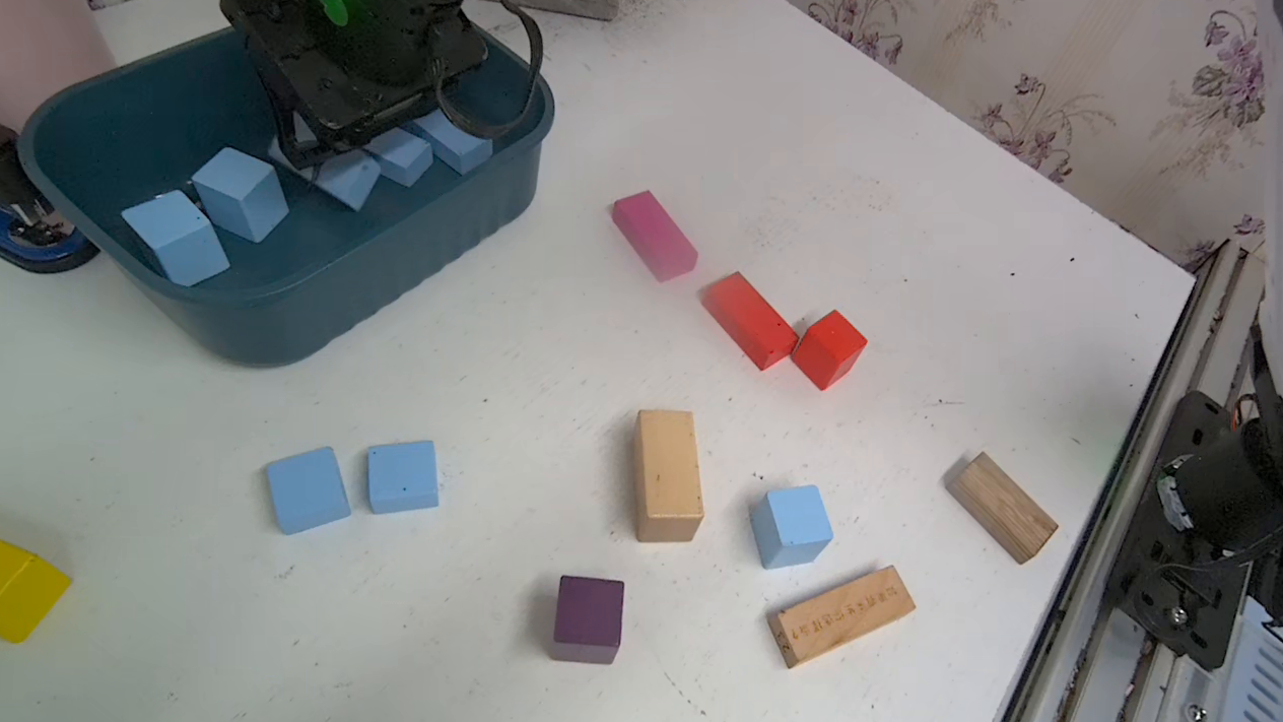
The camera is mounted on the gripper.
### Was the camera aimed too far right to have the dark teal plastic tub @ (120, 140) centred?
yes

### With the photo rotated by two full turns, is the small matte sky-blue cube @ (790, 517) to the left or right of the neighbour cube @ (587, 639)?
right

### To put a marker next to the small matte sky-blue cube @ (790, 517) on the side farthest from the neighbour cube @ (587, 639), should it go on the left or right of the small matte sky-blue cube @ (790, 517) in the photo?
right

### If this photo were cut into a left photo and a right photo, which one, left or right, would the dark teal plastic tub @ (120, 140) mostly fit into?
left

